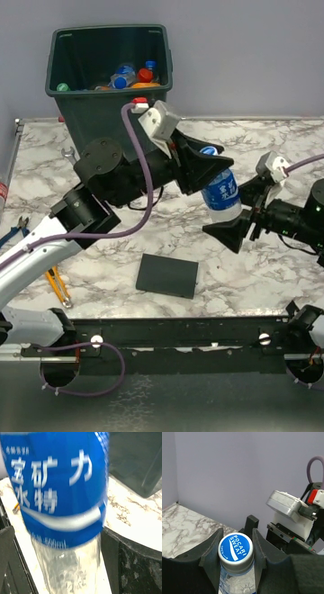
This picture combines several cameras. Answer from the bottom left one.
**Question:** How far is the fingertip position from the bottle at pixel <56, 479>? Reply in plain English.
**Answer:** I'd put it at 8.6 cm.

